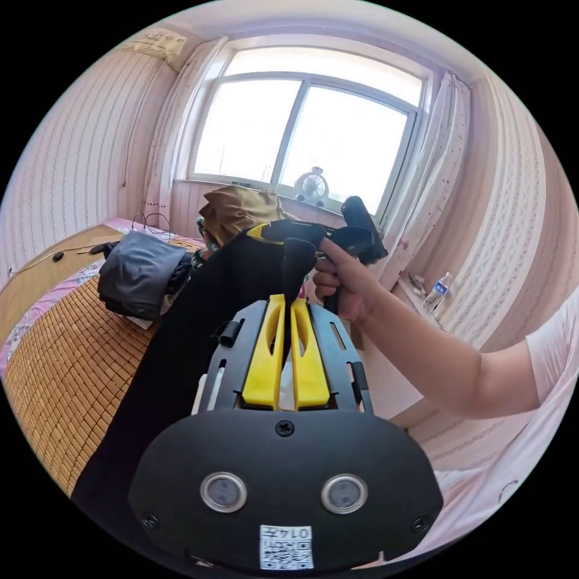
**Where along the depth axis is the spot at column 222, row 389, counting from the camera? Give it in m.**
0.06 meters

**Tell me the distance from the camera to the spot at column 436, row 313. Give it in m.**
0.88 meters

**Give the depth of the spot at column 195, row 191 relative to the camera. Give it in m.**
1.52 meters

